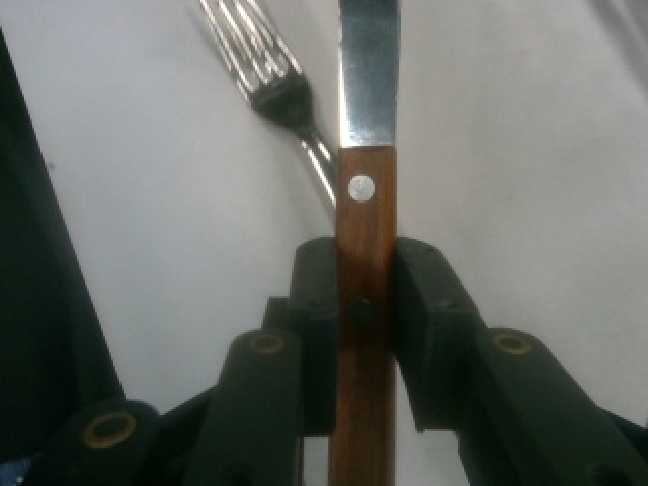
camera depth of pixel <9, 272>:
195 mm
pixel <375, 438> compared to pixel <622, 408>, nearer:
pixel <375, 438>
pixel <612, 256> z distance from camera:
155 mm
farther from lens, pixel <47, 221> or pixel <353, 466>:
pixel <47, 221>
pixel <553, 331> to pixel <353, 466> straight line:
101 mm
